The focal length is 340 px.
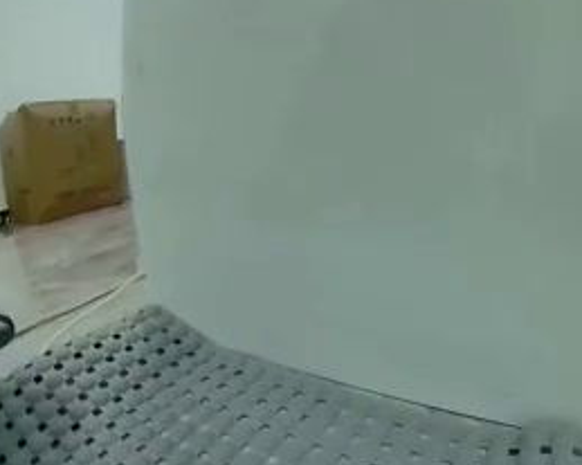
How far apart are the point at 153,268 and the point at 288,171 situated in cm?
28.2

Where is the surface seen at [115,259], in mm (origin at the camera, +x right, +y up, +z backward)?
(-458, -54, -914)

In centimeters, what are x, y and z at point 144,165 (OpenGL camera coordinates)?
(-19.2, 9.0, -47.1)

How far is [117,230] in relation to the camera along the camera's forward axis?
132.7 cm

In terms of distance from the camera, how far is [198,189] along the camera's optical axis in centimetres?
41.2

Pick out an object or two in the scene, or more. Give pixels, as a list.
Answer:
- mat (142, 405)

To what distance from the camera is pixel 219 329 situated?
0.45 metres

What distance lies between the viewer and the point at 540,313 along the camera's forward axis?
21.6 centimetres

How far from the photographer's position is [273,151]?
33.8 cm

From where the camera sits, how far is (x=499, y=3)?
198mm

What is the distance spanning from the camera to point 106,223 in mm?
1539

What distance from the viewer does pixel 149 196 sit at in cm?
47.8
